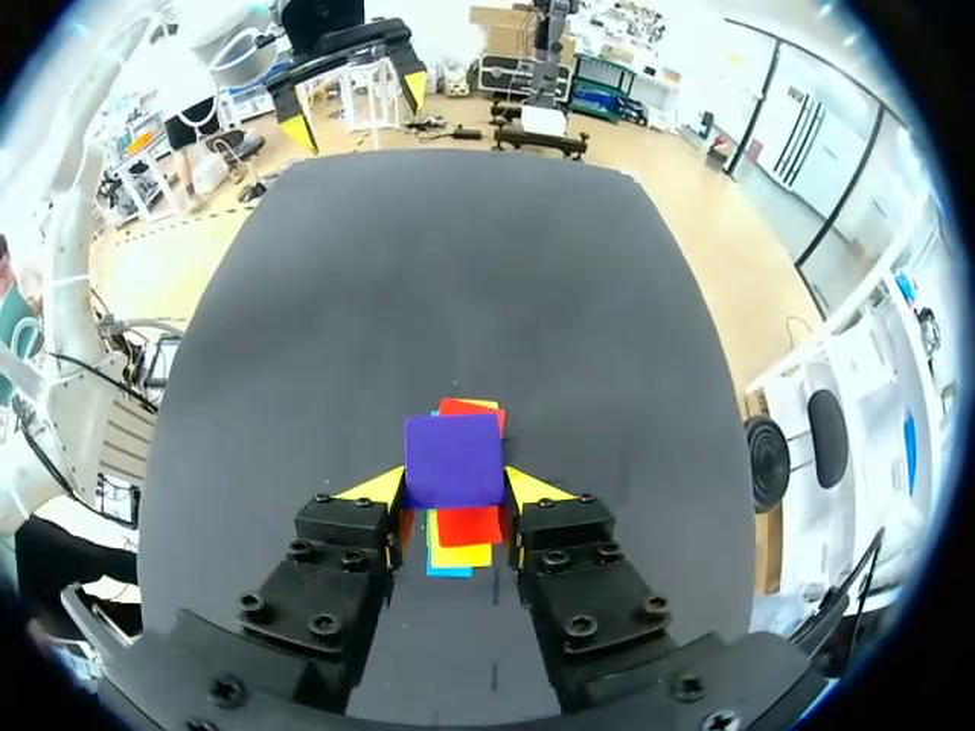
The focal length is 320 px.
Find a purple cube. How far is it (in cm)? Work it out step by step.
Location: (454, 463)
Edge pixels: (406, 462), (502, 460)
Apparent size = sqrt((502 - 406)^2 + (462 - 460)^2) = 96 px
True size ≈ 2.9 cm
Distance = focal length * true size / apparent size = 320 * 2.9 / 96 = 9.7 cm
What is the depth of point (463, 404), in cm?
15.1
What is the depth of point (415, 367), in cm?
28.6
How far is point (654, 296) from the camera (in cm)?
34.5
